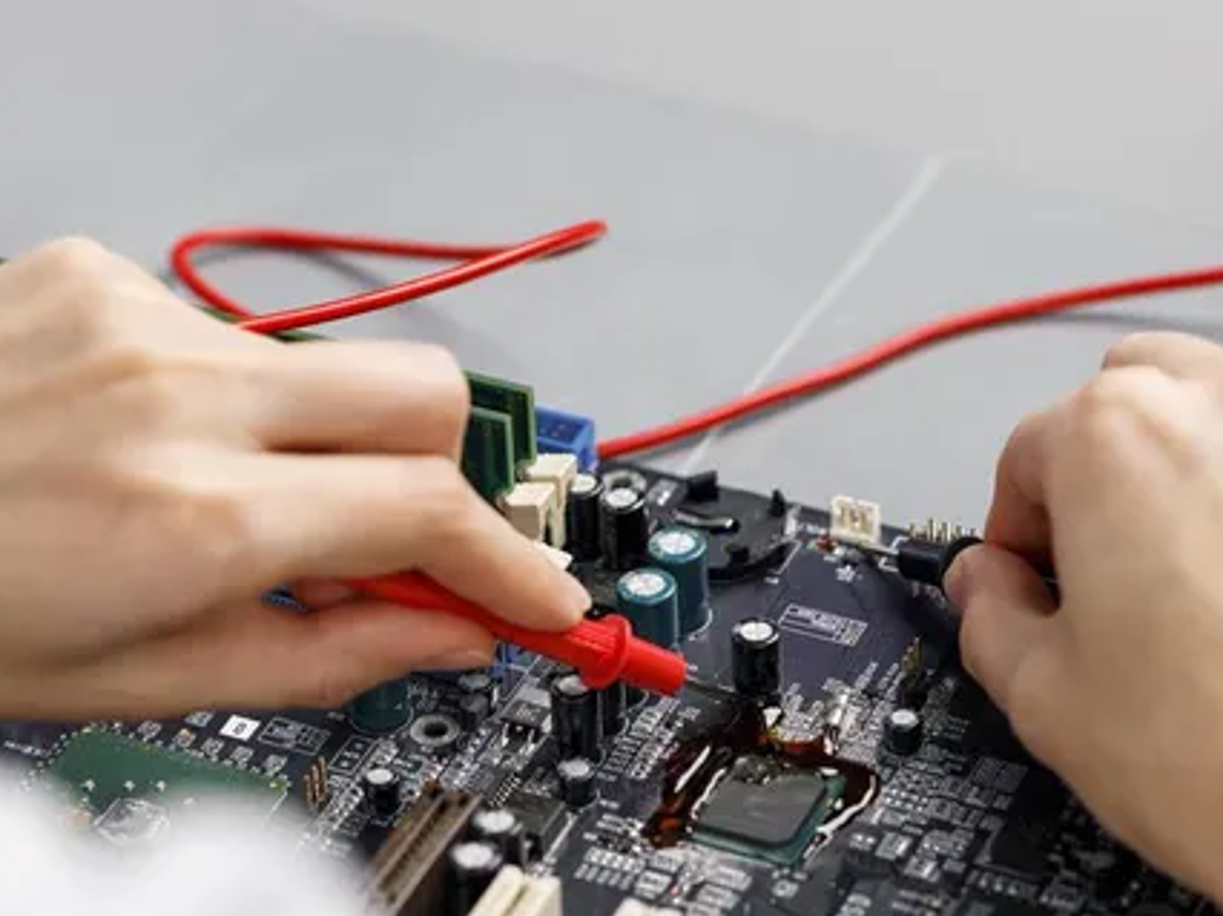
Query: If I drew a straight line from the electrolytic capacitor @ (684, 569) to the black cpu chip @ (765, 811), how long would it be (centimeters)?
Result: 6.3 centimeters
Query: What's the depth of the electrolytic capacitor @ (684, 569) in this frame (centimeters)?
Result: 74.9 centimeters
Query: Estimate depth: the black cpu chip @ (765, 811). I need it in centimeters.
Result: 70.6 centimeters
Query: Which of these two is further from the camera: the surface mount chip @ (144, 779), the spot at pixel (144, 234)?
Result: the spot at pixel (144, 234)
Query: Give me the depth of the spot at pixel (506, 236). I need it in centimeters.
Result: 90.8 centimeters
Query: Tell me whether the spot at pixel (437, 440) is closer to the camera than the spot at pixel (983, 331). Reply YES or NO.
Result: YES
